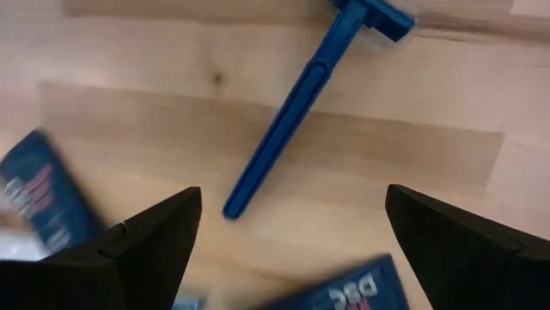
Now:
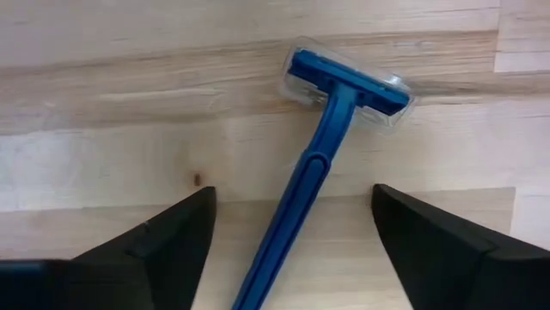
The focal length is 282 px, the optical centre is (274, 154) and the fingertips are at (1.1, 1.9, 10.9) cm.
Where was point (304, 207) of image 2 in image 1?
[304, 111]
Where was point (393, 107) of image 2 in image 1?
[398, 31]
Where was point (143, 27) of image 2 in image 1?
out of view
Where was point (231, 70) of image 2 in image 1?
out of view
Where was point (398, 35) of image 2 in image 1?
out of view
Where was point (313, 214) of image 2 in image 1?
[314, 127]
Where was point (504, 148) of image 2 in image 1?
[501, 93]
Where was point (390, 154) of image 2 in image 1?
[392, 81]
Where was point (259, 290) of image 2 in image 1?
[251, 182]
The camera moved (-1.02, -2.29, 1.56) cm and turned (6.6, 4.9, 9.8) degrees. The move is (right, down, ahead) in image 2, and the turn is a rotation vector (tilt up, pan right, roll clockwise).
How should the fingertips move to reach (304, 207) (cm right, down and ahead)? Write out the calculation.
Same point in image 1: (304, 111)
Lens distortion: small
Corrected for the turn = (304, 111) rotated by (-6.6, -4.9, -9.8) degrees = (275, 141)
Shift in y = 141 - 207 = -66 px
Pixels from centre = 141 - 154 = -13 px
Depth = (focal length · move down - pixels from centre · move ahead) / shift = (282 · (-2.29) - (-13) · 1.56) / (-66) = (-645.78 - (-20.28)) / (-66) = -625.5 / (-66) = 9.5 cm
Right of the camera = (x - centre x) · depth / focal length = (304 - 274) · 9.5 / 282 = 1.0 cm
Down from the camera = (y - centre y) · depth / focal length = (207 - 154) · 9.5 / 282 = 1.8 cm
From the fingertips = (right, down, depth) - fingertips = (1.0, 1.8, 9.5) - (1.1, 1.9, 10.9) = (-0.1, -0.1, -1.4) cm
Between the fingers? yes
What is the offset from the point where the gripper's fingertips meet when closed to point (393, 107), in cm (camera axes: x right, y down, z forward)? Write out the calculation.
Same point in image 1: (398, 31)
Lens distortion: small
Corrected for the turn = (398, 31) rotated by (-6.6, -4.9, -9.8) degrees = (347, 55)
Shift in y = 55 - 107 = -52 px
Pixels from centre = 55 - 154 = -99 px
Depth = (focal length · move down - pixels from centre · move ahead) / shift = (282 · (-2.29) - (-99) · 1.56) / (-52) = (-645.78 - (-154.44)) / (-52) = -491.34 / (-52) = 9.4 cm
Right of the camera = (x - centre x) · depth / focal length = (393 - 274) · 9.4 / 282 = 4.0 cm
Down from the camera = (y - centre y) · depth / focal length = (107 - 154) · 9.4 / 282 = -1.6 cm
From the fingertips = (right, down, depth) - fingertips = (4.0, -1.6, 9.4) - (1.1, 1.9, 10.9) = (2.9, -3.5, -1.5) cm
Between the fingers? no
